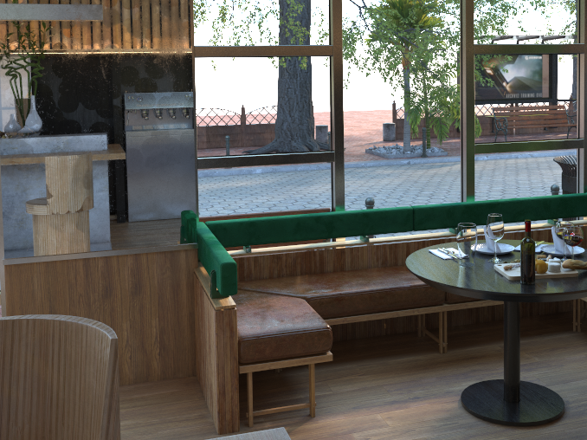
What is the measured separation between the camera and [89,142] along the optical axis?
428 centimetres

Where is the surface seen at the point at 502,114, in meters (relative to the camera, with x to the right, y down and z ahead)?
(1.50, -0.75, 5.39)

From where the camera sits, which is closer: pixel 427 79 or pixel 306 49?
pixel 306 49

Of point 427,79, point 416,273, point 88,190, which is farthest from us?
point 427,79

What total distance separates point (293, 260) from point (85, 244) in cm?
130

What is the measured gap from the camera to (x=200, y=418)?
13.5 feet

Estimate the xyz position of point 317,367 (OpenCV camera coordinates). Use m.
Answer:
(0.15, 0.87, 4.72)

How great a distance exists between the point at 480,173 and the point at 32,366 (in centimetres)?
392

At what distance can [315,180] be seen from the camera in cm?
512

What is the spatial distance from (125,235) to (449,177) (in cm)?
228

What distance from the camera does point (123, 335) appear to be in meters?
4.52

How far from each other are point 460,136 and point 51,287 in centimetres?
283

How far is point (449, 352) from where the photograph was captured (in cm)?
488

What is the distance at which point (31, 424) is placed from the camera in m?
2.16

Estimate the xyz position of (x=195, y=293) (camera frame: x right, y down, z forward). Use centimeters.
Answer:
(-56, 41, 453)

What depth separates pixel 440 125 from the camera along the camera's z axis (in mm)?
5280

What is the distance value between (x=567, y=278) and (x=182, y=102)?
2269 mm

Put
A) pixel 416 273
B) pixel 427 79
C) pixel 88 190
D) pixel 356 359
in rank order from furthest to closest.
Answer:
pixel 427 79 → pixel 356 359 → pixel 88 190 → pixel 416 273

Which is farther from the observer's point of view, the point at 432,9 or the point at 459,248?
the point at 432,9

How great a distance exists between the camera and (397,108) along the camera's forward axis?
17.0 feet

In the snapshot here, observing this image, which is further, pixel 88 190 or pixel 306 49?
pixel 306 49

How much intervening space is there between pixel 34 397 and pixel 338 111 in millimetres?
3235

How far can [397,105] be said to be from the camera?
5.17 meters
